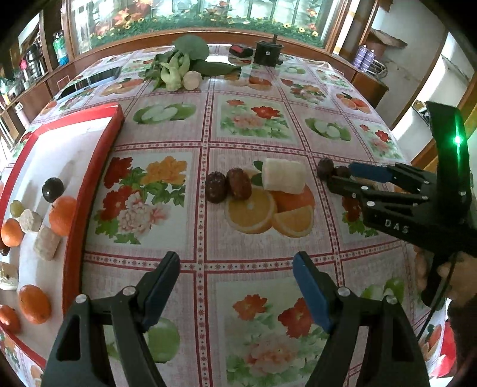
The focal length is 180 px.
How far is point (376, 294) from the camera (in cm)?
12.9
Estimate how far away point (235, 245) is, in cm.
14.1
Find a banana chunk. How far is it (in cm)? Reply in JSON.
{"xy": [280, 175], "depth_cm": 14.7}
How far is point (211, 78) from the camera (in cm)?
26.4
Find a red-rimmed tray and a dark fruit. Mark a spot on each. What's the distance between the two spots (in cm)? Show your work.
Red-rimmed tray: at (95, 126), depth ≈ 17.9 cm
Dark fruit: at (216, 186), depth ≈ 14.6 cm
Offset in the image plane ≈ 19.9 cm
Depth offset = 17.9 - 14.6 = 3.3 cm
Distance = √(offset in the image plane² + depth offset²) = √(19.9² + 3.3²) = 20.2 cm
